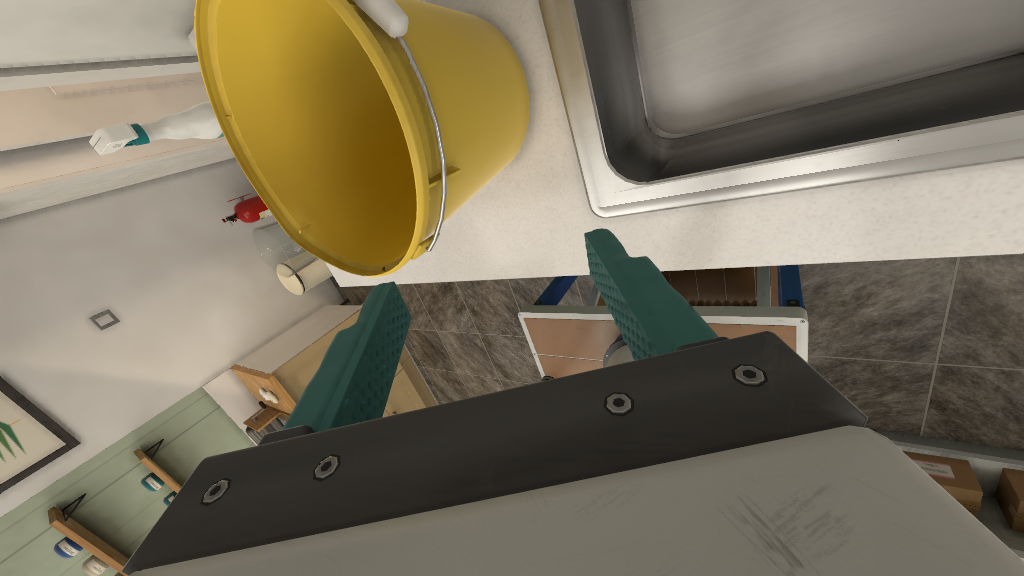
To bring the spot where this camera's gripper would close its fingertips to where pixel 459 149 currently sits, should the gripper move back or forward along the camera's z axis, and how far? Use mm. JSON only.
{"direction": "forward", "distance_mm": 187}

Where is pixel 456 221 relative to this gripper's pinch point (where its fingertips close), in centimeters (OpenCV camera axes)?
(-9.4, -11.7, 50.4)

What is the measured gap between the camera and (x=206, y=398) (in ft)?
7.59

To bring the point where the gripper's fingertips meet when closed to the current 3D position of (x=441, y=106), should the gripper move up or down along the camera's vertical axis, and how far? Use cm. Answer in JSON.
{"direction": "up", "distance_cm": 15.1}

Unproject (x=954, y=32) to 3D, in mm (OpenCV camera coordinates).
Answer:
(472, -273, 384)

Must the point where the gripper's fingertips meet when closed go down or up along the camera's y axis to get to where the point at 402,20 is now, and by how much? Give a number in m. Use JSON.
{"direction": "up", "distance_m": 0.180}

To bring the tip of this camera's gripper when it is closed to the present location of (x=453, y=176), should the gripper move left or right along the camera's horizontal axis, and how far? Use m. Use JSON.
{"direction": "left", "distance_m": 0.048}

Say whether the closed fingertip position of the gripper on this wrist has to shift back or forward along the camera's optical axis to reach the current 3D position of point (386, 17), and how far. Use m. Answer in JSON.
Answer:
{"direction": "forward", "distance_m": 0.093}

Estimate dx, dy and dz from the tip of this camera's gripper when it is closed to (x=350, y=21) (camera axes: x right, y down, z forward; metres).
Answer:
(-0.101, -0.174, 0.089)

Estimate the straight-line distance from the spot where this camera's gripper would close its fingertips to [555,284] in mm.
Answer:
792

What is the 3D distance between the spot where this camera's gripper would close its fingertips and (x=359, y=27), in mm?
215

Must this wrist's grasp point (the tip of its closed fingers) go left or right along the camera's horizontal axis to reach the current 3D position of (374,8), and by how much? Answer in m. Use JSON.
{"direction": "left", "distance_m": 0.086}

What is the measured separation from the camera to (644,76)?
1.775 ft

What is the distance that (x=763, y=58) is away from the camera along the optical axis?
0.47 meters

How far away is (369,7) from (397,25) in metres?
0.02

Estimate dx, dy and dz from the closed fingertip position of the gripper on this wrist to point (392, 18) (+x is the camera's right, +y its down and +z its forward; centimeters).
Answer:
(-7.4, -17.9, 9.2)

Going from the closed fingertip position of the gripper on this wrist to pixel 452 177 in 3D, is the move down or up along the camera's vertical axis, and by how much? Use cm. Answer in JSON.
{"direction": "up", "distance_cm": 10.1}

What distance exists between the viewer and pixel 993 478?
121.0cm
